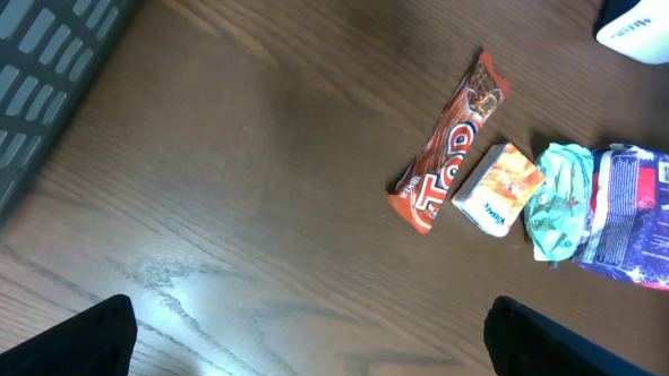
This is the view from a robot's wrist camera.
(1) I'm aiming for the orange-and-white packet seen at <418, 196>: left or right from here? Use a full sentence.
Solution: In this image, the orange-and-white packet seen at <418, 196> sits on the gripper's right.
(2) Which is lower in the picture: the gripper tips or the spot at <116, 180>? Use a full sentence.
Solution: In the picture, the gripper tips appear lower than the spot at <116, 180>.
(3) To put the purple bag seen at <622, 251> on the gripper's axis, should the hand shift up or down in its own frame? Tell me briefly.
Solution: It's down in the gripper's frame.
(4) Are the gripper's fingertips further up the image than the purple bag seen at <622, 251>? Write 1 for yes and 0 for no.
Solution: 0.
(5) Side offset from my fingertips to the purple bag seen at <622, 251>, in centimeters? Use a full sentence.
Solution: The sideways correction needed to align the end effector with the purple bag seen at <622, 251> is 27.6 cm to the right.
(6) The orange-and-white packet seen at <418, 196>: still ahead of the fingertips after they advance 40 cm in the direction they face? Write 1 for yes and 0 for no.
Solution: 0
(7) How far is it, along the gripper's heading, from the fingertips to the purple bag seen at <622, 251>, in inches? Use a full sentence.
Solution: The axial distance from the jaws to the purple bag seen at <622, 251> is 7.6 in.
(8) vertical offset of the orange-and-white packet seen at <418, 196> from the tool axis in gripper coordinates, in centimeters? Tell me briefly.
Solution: It's 8.1 cm down.
